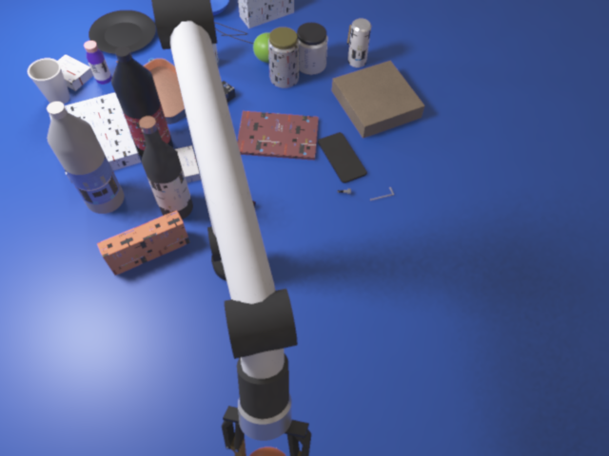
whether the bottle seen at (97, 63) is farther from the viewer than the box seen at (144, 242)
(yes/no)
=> Yes.
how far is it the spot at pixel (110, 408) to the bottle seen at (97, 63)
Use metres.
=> It's about 0.88 m.
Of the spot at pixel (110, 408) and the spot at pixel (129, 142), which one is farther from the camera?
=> My answer is the spot at pixel (129, 142).
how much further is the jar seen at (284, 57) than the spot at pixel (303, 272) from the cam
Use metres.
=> 0.19 m behind.
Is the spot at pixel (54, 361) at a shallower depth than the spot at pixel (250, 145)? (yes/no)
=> Yes.
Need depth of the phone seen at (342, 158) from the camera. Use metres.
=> Looks like 1.38 m.
